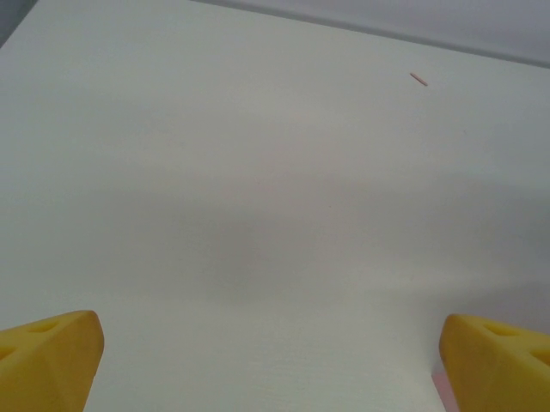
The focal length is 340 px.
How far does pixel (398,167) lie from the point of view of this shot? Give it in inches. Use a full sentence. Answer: Pixel (398,167) sits 15.2 inches from the camera.
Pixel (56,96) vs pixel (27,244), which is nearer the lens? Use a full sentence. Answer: Comparing how far pixel (56,96) and pixel (27,244) are from the camera, the nearer is pixel (27,244).
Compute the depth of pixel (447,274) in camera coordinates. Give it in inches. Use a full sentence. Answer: The depth of pixel (447,274) is 13.1 inches.
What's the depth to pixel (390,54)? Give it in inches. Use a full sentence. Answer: The depth at pixel (390,54) is 18.9 inches.
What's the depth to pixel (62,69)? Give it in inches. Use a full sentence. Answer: Looking through the camera, pixel (62,69) is about 15.0 inches away.
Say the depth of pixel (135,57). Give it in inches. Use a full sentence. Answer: Seen from the camera, pixel (135,57) lies at a depth of 15.9 inches.
